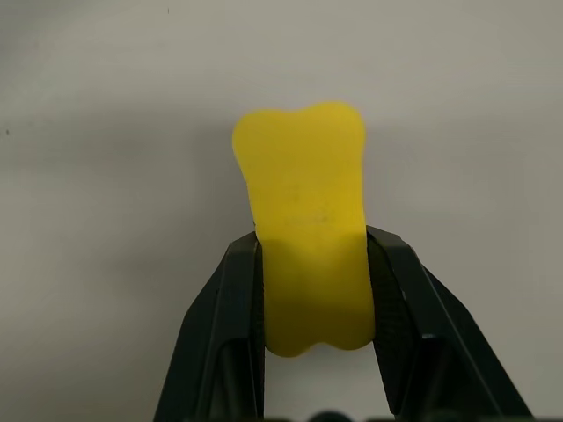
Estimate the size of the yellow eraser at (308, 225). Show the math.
Physical size ≈ 5.8 cm
Opposite edges: (295, 111), (322, 342)
Apparent size = √((322 − 295)² + (342 − 111)²) = 233 px
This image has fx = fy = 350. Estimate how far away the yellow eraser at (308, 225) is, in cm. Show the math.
Distance = focal length × physical size ÷ apparent size = 350 × 5.8 ÷ 233 = 8.7 cm
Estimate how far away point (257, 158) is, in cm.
8.9
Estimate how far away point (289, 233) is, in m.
0.086
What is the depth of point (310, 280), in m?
0.084
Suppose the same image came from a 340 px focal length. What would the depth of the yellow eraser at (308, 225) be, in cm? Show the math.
Distance = focal length × physical size ÷ apparent size = 340 × 5.8 ÷ 233 = 8.5 cm
